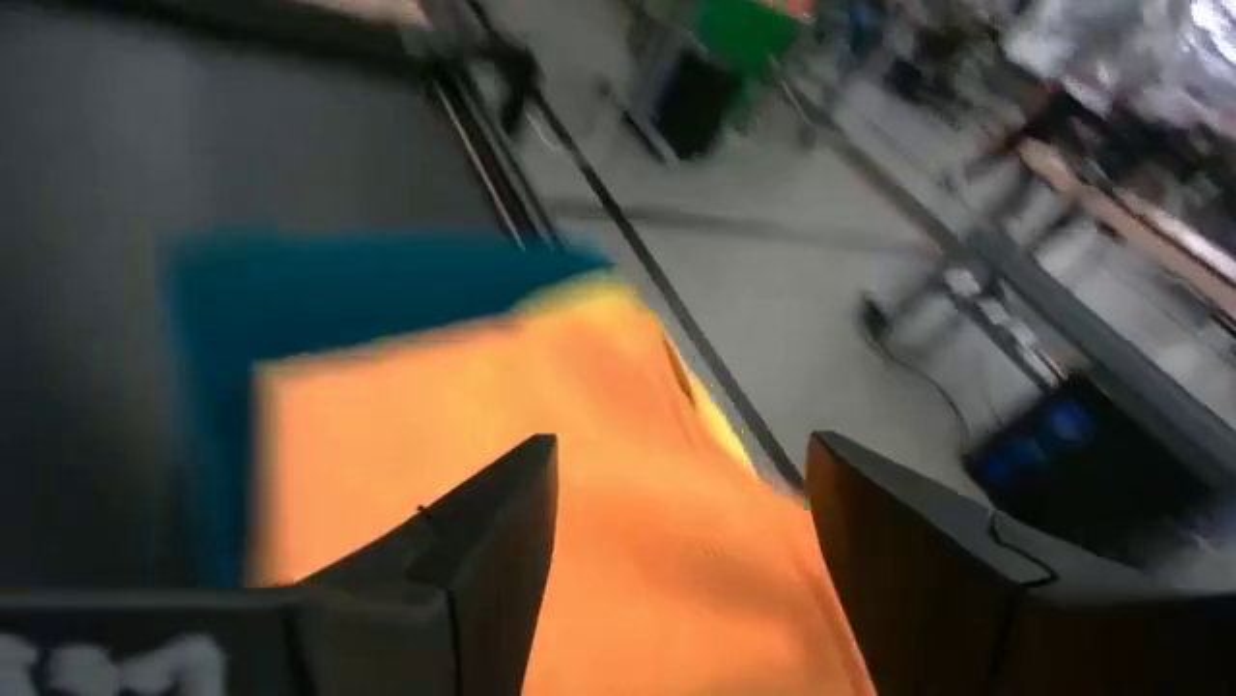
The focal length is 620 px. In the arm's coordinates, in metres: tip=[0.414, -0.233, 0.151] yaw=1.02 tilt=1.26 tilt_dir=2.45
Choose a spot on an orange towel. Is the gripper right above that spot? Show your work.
Orange towel: pixel (578, 505)
Going straight down, the gripper lands at: (542, 635)
Offset right in the image ~ 0.006 m
Offset up in the image ~ 0.038 m
Image right, in the arm's axes = (cos(yaw), sin(yaw)) = (cos(1.02), sin(1.02)) = (0.523, 0.852)
Image up, in the arm's axes = (-sin(yaw), cos(yaw)) = (-0.852, 0.523)
Move = offset right * image right + offset up * image up = 0.006 * (0.523, 0.852) + 0.038 * (-0.852, 0.523) = (-0.029, 0.025) m
Target = tip + move = (0.414, -0.233) + (-0.029, 0.025) = (0.385, -0.208) m
Distance to move = sqrt((-0.029)**2 + 0.025**2) = 0.038 m
Lined up (within 0.02 m)? 0.038 >= 0.02, so no
